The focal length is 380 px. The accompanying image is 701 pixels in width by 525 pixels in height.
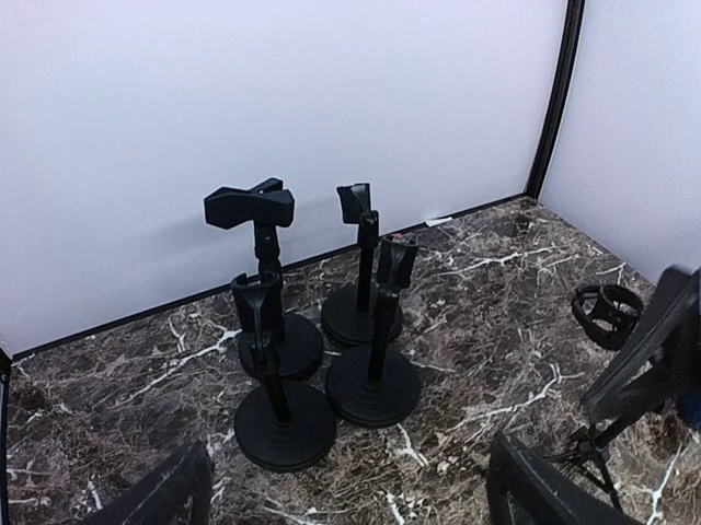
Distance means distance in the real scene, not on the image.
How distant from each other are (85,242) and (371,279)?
1.270 feet

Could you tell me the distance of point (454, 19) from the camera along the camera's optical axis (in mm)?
503

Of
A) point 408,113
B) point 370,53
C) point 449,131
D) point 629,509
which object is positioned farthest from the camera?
point 449,131

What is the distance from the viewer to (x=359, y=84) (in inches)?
19.77

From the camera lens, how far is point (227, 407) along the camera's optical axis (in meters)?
0.401

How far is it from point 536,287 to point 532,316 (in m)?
0.077

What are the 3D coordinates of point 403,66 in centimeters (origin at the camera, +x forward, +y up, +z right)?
(51.7, 30.3, 9.5)

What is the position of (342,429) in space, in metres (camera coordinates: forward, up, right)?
(0.387, -0.181, 0.001)

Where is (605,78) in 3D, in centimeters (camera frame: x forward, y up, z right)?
(61.1, 40.6, 57.5)

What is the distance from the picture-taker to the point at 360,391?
1.326 ft

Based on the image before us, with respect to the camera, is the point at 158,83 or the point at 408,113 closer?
the point at 158,83

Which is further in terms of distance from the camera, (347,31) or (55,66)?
(347,31)

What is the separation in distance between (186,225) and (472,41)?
55.5 centimetres

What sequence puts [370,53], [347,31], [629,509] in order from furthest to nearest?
[370,53], [347,31], [629,509]

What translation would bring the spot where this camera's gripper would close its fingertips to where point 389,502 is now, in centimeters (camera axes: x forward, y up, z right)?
(22.9, -18.3, 4.5)

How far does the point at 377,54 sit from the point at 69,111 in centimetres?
41.5

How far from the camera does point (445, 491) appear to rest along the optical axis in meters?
0.328

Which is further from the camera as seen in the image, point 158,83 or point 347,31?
point 347,31

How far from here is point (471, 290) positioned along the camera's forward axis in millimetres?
568

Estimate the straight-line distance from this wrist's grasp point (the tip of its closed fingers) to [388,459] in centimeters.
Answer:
31.1

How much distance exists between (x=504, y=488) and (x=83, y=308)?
0.579m

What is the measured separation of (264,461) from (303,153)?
40.3cm

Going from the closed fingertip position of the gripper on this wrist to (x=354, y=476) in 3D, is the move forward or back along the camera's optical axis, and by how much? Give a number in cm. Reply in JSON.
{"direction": "forward", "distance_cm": 25.2}

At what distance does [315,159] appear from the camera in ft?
1.773

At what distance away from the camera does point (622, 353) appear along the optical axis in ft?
0.415

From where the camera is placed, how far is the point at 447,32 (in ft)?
1.684

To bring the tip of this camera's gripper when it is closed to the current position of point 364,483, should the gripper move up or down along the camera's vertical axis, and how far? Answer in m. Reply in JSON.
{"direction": "down", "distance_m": 0.169}
